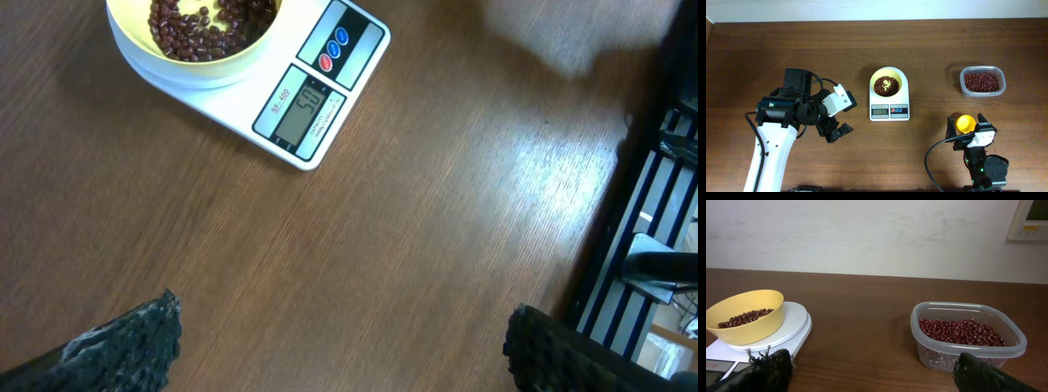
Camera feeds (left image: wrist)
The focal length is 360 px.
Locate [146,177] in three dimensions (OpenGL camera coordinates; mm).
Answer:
(-173, 16, -299)

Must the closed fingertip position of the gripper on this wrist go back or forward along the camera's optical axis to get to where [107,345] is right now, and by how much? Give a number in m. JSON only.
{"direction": "back", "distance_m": 0.027}

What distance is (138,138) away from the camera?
303 millimetres

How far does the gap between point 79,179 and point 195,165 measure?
96 mm

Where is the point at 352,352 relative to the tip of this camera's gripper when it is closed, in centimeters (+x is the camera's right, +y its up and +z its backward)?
(0.3, -9.7, -20.1)

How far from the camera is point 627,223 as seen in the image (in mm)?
322

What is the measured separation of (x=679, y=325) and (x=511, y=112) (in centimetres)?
24.5

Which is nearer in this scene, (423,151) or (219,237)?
(219,237)

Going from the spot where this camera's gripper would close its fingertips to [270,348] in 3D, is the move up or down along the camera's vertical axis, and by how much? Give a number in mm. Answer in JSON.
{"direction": "down", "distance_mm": 92}

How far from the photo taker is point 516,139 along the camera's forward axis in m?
0.34

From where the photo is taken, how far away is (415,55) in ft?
1.10

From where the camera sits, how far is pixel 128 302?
28.5 cm

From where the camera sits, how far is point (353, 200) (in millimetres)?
313

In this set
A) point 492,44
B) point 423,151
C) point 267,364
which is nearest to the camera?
point 267,364

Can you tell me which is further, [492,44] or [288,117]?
[492,44]

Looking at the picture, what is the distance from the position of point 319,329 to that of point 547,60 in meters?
0.34

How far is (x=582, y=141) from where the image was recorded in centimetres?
34.1

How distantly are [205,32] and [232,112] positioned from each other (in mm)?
62

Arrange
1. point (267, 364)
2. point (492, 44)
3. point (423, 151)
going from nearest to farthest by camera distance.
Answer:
point (267, 364) < point (423, 151) < point (492, 44)

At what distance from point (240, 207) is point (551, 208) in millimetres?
285

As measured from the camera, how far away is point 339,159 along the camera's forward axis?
1.038 feet

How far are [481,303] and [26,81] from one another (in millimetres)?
440

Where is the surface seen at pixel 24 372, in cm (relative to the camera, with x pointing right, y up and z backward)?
(-5.4, -2.9, -5.8)

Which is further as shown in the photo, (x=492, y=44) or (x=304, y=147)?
(x=492, y=44)

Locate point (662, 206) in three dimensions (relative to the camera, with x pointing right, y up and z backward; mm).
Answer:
(297, -9, -332)

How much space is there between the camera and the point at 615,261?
0.32 meters

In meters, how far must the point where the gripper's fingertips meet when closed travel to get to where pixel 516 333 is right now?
0.05
